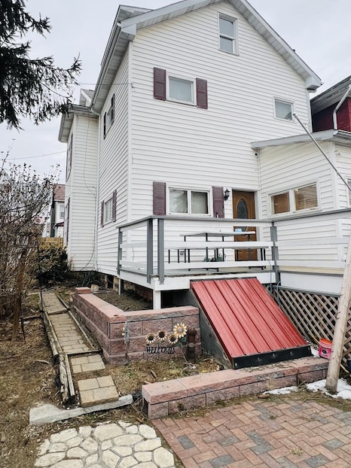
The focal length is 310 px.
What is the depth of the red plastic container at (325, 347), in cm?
443.8
